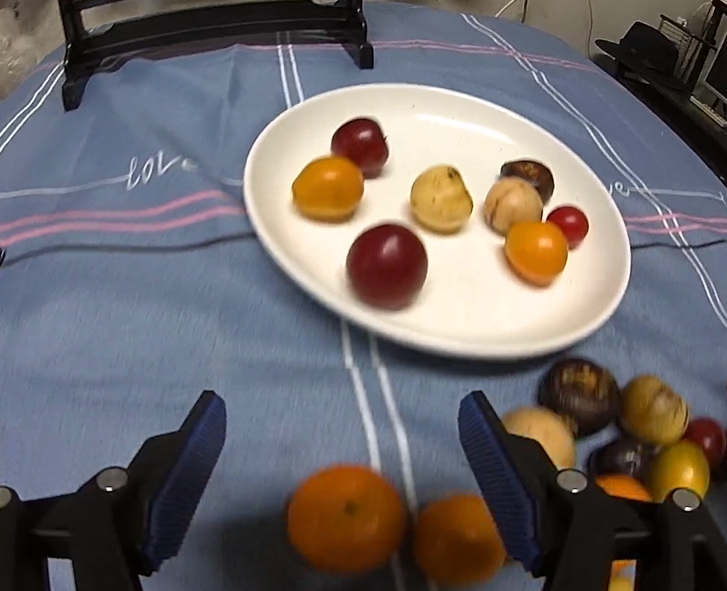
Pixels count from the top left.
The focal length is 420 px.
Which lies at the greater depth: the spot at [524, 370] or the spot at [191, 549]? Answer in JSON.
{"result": "spot at [524, 370]"}
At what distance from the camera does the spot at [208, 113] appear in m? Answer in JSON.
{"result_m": 0.32}
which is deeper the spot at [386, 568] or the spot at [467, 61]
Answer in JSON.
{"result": "spot at [467, 61]"}
